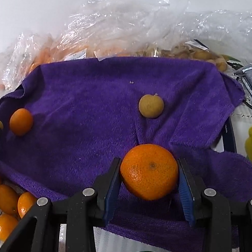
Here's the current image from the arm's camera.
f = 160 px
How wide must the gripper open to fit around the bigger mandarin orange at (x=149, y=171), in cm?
4 centimeters

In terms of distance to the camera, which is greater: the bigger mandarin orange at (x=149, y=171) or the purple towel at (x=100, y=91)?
The purple towel

